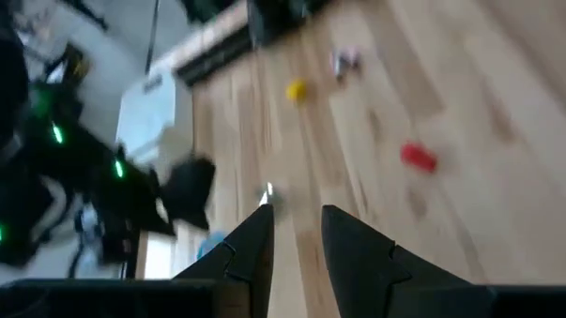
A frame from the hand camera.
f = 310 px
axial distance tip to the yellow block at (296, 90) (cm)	39.6
